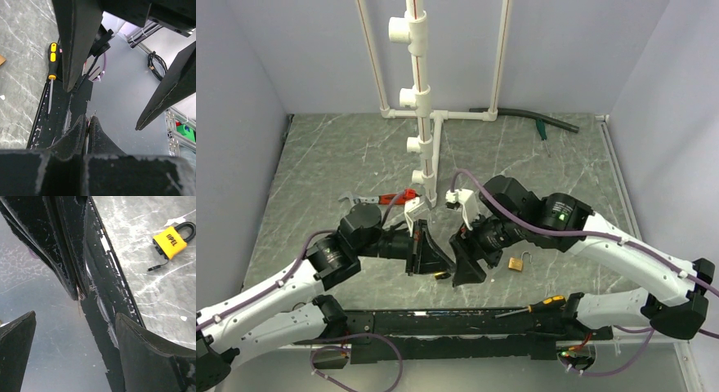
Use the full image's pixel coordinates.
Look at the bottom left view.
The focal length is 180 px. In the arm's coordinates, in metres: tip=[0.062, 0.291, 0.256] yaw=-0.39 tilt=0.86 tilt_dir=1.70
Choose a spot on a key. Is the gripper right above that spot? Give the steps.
Key: at (80, 292)
Spot straight below the gripper: (139, 286)
Gap right in the picture ~ 0.007 m (measured parallel to the ground, though from here the point appears left of the landing spot)
Gap up in the picture ~ 0.020 m (measured parallel to the ground, though from here the point appears below the landing spot)
Picture right, in the arm's axes = (cos(yaw), sin(yaw)) = (cos(-0.39), sin(-0.39)) = (0.925, -0.380)
Picture up, in the arm's axes = (-sin(yaw), cos(yaw)) = (0.380, 0.925)
Move = gap right * picture right + gap up * picture up = 0.007 * (0.925, -0.380) + 0.020 * (0.380, 0.925) = (0.014, 0.016) m
Target = tip + move = (0.062, 0.291) + (0.014, 0.016) = (0.076, 0.307) m
Length of the move = sqrt(0.014**2 + 0.016**2) = 0.021 m
Lined up (within 0.02 m)? 0.021 >= 0.02, so no
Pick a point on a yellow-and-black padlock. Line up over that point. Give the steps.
Yellow-and-black padlock: at (170, 242)
Spot straight below the gripper: (139, 286)
Gap right in the picture ~ 0.053 m
Gap up in the picture ~ 0.081 m
Picture right, in the arm's axes = (cos(yaw), sin(yaw)) = (cos(-0.39), sin(-0.39)) = (0.925, -0.380)
Picture up, in the arm's axes = (-sin(yaw), cos(yaw)) = (0.380, 0.925)
Move = gap right * picture right + gap up * picture up = 0.053 * (0.925, -0.380) + 0.081 * (0.380, 0.925) = (0.080, 0.055) m
Target = tip + move = (0.062, 0.291) + (0.080, 0.055) = (0.142, 0.346) m
Length of the move = sqrt(0.080**2 + 0.055**2) = 0.097 m
Lined up before the move (within 0.02 m)? 0.097 >= 0.02, so no
